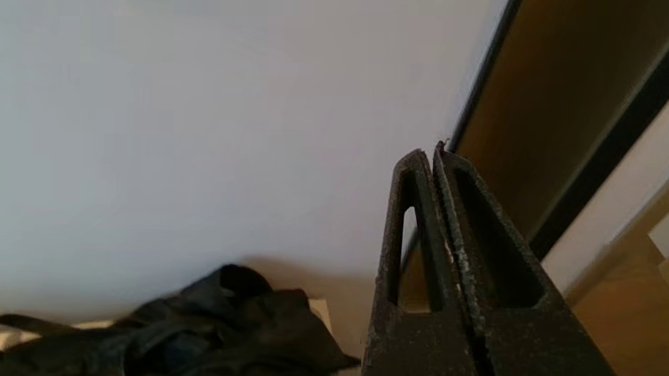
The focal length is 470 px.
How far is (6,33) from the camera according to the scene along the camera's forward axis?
15.94 inches

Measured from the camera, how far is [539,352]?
0.235 ft

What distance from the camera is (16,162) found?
1.661ft

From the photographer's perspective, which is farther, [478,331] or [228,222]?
[228,222]

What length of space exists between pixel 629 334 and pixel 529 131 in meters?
1.64

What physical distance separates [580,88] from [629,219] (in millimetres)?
440

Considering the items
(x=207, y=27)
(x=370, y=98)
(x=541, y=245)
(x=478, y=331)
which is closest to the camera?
(x=478, y=331)

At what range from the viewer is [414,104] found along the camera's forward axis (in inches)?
21.06

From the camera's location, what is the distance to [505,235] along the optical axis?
0.320 ft

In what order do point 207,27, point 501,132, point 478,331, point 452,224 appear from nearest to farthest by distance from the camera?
1. point 478,331
2. point 452,224
3. point 207,27
4. point 501,132

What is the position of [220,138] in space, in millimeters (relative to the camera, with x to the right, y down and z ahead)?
(-124, -54, 527)

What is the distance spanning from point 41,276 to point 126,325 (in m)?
0.14

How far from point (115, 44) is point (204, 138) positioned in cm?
13.1

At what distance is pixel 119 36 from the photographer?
422 millimetres

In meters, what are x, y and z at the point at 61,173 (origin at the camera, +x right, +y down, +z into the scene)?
(-0.295, -0.015, 0.528)

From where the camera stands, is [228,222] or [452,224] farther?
[228,222]

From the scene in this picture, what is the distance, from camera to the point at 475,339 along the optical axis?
7.7 centimetres

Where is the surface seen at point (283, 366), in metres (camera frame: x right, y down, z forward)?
(-0.067, 0.237, 0.627)

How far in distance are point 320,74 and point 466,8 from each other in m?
0.16

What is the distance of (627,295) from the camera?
6.326ft

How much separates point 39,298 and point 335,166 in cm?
47.5

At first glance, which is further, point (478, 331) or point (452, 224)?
point (452, 224)

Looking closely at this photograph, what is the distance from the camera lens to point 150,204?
586 millimetres
